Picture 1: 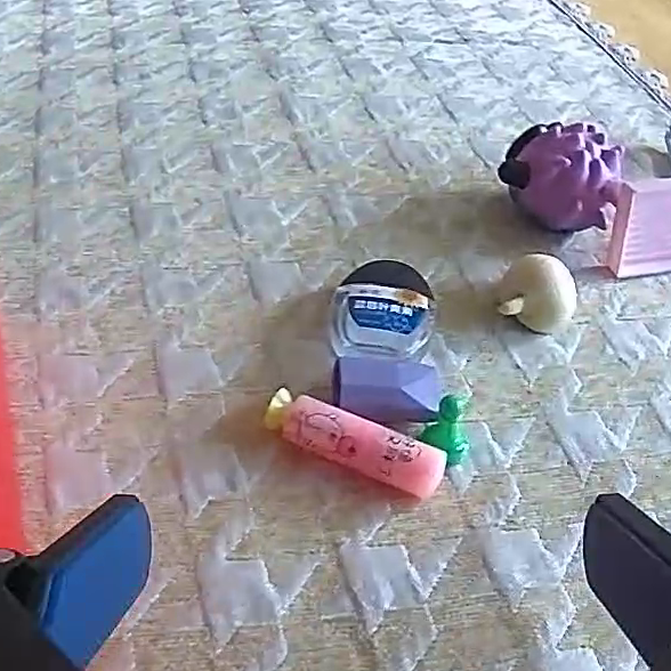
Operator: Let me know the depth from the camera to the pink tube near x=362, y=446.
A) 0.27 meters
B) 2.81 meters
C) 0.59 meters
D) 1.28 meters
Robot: A
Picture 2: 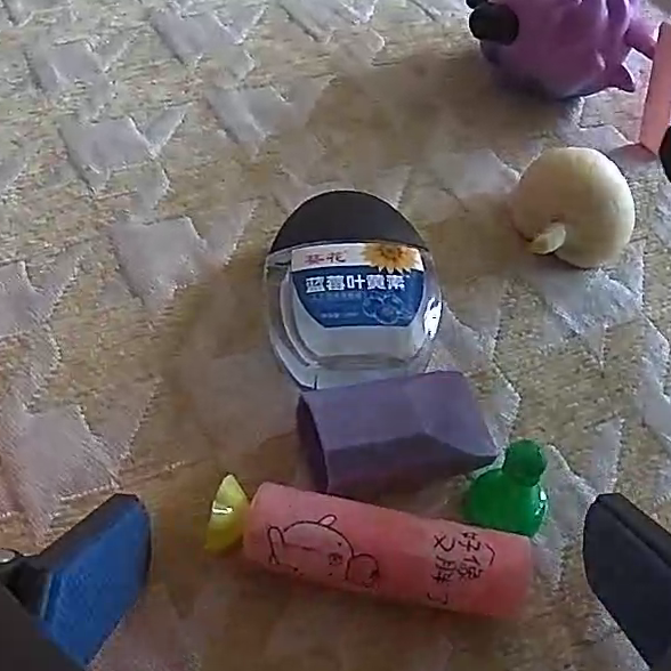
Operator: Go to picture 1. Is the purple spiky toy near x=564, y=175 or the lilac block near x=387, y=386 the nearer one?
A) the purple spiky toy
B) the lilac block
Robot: B
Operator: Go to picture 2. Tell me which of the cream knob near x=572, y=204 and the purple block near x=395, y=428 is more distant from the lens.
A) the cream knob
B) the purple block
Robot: A
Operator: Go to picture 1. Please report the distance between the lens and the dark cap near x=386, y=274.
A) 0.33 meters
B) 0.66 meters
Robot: A
